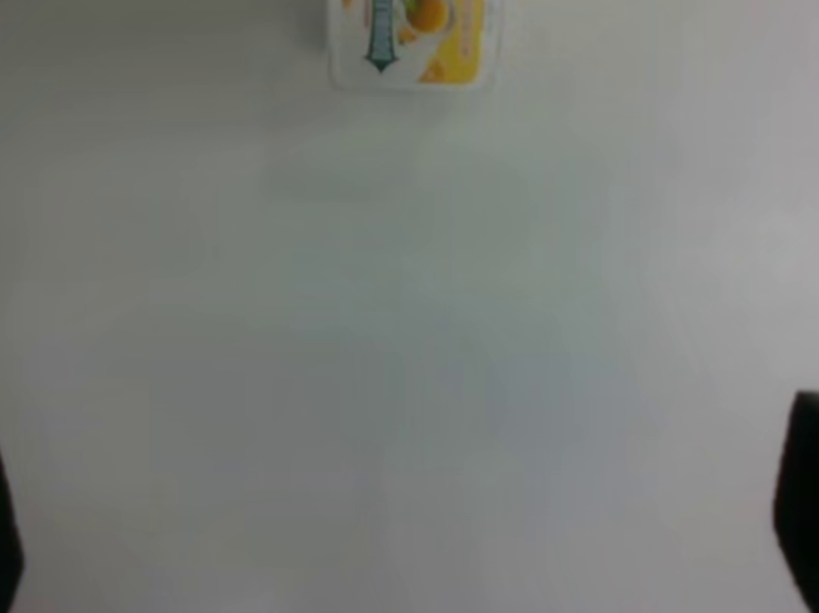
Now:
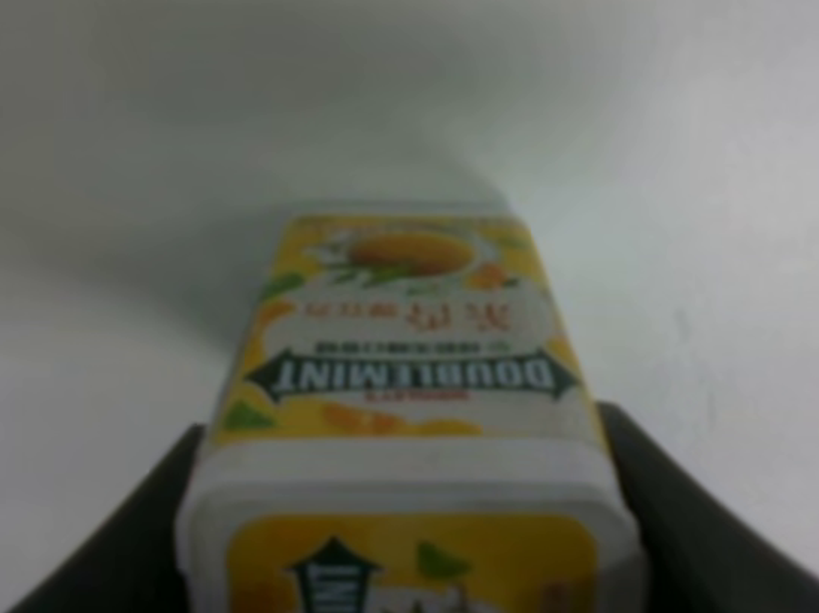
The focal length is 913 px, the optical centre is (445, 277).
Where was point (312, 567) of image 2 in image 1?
out of view
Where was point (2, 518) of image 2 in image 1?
[195, 148]
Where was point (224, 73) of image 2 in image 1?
out of view
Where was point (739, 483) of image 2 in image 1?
[610, 134]
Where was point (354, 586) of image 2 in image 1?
out of view
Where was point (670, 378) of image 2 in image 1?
[565, 62]
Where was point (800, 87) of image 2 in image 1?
out of view
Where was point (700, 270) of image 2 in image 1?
out of view
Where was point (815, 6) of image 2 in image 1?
out of view
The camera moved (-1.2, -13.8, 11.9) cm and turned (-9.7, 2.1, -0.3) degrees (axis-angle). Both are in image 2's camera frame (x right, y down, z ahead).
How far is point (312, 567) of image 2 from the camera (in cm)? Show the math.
Match in image 1: out of view, so can't triangulate
Depth ≈ 8.4 cm
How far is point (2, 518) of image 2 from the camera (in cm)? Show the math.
Match in image 1: (195, 148)
Lens distortion: small
With the camera's turn undone = (195, 148) rotated by (9.7, -2.1, 0.3) degrees = (149, -19)
Shift in y = -19 − 518 = -537 px
Pixels from centre = -19 − 277 = -296 px
Depth = (focal length × move down − pixels from centre × move ahead) / shift = (913 × (-13.8) − (-296) × 11.9) / (-537) = (-12599.4 − (-3522.4)) / (-537) = -9077 / (-537) = 16.9 cm
